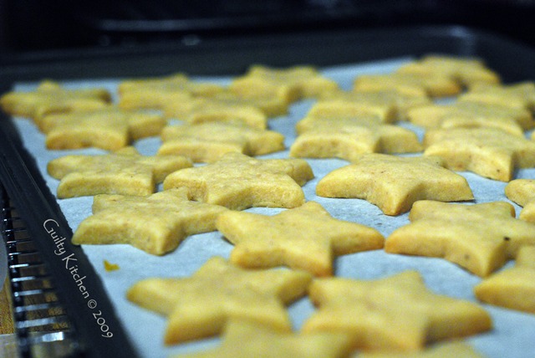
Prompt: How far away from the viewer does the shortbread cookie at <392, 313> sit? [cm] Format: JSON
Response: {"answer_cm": 37.2}

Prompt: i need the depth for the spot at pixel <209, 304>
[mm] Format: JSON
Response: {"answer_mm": 379}

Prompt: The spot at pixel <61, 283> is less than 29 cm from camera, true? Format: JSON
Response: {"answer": false}

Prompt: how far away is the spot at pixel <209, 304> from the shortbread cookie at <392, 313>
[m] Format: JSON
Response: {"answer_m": 0.065}

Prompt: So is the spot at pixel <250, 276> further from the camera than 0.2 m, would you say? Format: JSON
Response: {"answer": true}

